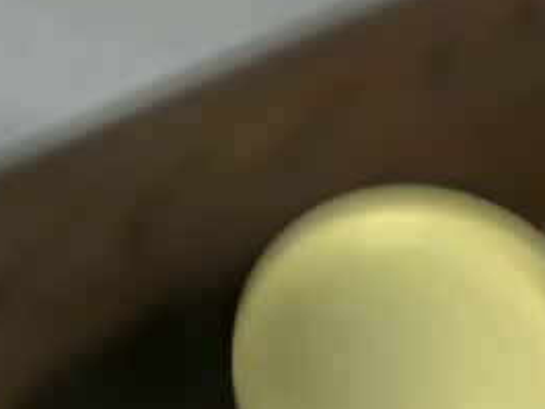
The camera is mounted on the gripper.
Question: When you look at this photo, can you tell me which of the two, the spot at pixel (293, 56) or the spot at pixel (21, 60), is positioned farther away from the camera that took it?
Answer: the spot at pixel (293, 56)

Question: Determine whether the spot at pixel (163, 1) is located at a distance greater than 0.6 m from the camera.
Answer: no

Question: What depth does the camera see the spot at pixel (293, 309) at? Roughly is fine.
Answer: 0.36 m

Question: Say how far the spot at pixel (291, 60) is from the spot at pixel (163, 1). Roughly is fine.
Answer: 0.11 m

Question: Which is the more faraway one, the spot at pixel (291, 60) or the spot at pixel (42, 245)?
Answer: the spot at pixel (291, 60)

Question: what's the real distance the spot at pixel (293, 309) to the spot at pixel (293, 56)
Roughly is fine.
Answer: 0.21 m

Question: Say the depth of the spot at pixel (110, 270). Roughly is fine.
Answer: 0.39 m

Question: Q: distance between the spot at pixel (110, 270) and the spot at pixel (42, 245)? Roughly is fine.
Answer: 0.05 m

